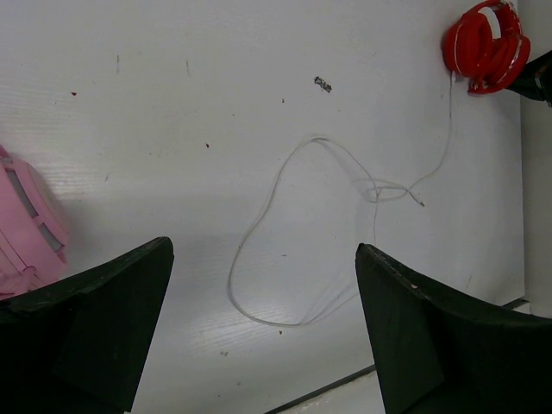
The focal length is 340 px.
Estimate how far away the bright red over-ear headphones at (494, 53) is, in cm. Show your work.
True size ~ 13.9 cm
Opposite edges: (462, 16), (516, 77)
Apparent size = sqrt((516 - 462)**2 + (77 - 16)**2) = 81 px
Depth = focal length * true size / apparent size = 340 * 13.9 / 81 = 58.3 cm
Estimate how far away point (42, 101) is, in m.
0.270
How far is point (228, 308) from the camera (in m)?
0.359
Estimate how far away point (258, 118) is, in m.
0.377
